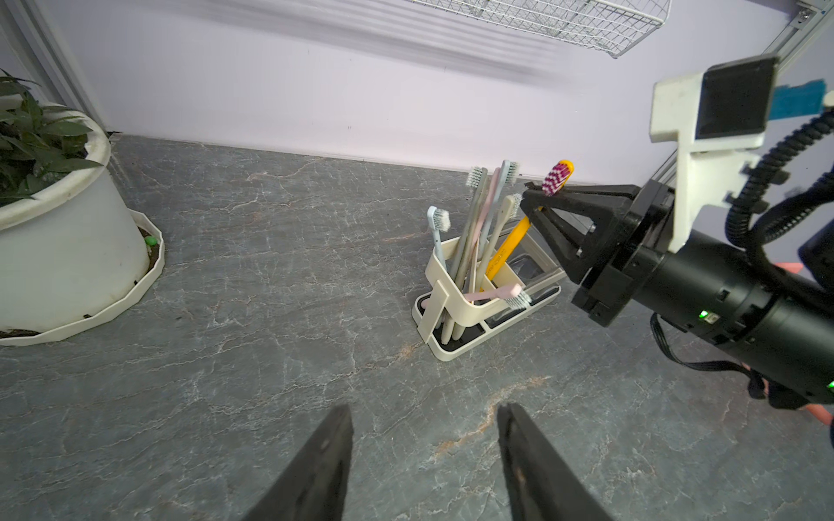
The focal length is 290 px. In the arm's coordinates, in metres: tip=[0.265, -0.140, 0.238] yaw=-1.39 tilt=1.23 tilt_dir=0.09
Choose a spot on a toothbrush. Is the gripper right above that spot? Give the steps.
Toothbrush: at (438, 215)
Where the gripper would land: (359, 502)
Error right in the image ≈ 0.027 m
Error up in the image ≈ 0.161 m
Image right, in the arm's axes = (cos(yaw), sin(yaw)) = (cos(-1.39), sin(-1.39)) = (0.180, -0.984)
Image up, in the arm's axes = (-sin(yaw), cos(yaw)) = (0.984, 0.180)
Move = error right × image right + error up × image up = 0.027 × (0.180, -0.984) + 0.161 × (0.984, 0.180) = (0.163, 0.002) m
New position = tip + move = (0.265, -0.140) + (0.163, 0.002) = (0.428, -0.138) m
Distance to move = √(0.163² + 0.002²) = 0.163 m
Lined up (within 0.02 m)? 0.163 ≥ 0.02, so no
